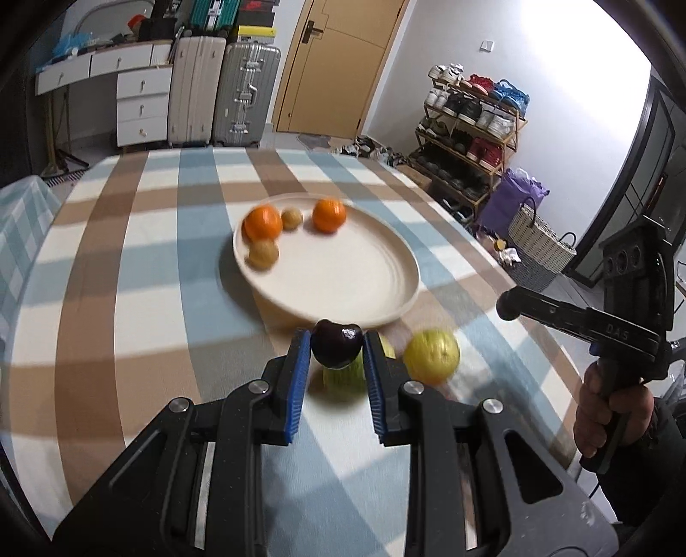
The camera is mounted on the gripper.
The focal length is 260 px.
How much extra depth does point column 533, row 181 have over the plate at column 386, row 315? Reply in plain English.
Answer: In this image, point column 533, row 181 is behind the plate at column 386, row 315 by roughly 95.7 centimeters.
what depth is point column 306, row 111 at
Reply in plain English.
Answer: Point column 306, row 111 is at a depth of 245.3 centimeters.
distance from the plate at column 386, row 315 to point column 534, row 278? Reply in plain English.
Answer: As the crow flies, the plate at column 386, row 315 to point column 534, row 278 is 128.6 centimeters.
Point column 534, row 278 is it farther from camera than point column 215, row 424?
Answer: Yes
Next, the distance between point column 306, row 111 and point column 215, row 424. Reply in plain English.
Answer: Point column 306, row 111 and point column 215, row 424 sit about 296.3 centimeters from each other.
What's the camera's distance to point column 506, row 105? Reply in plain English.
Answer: The distance from the camera to point column 506, row 105 is 121.8 centimeters.
